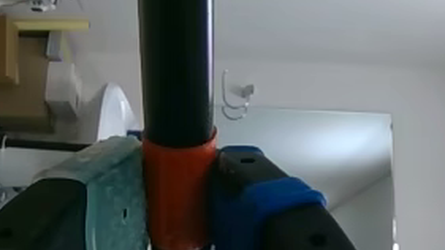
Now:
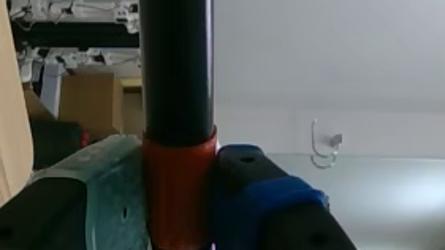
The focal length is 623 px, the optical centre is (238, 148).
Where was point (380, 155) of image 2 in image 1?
[292, 107]
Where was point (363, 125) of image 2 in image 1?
[275, 75]
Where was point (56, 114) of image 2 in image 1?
out of view
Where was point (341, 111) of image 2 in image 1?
[253, 60]
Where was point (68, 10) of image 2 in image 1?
out of view
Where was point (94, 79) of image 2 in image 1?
out of view
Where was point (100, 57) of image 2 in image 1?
out of view
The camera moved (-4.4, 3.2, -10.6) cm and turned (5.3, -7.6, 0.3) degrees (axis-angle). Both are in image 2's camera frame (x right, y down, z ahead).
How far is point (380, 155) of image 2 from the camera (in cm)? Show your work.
Same point in image 1: (292, 107)
Lens distortion: small
Corrected for the turn = (292, 107) rotated by (-5.3, 7.6, -0.3) degrees = (377, 164)
Disparity in y = 164 - 155 = 9 px, too small to triangulate
Depth by eye ≈ 276.4 cm
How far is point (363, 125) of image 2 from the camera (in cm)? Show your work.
Same point in image 1: (275, 75)
Lens distortion: small
Corrected for the turn = (275, 75) rotated by (-5.3, 7.6, -0.3) degrees = (358, 132)
Disparity in y = 132 - 125 = 7 px, too small to triangulate
Depth by eye ≈ 281.3 cm
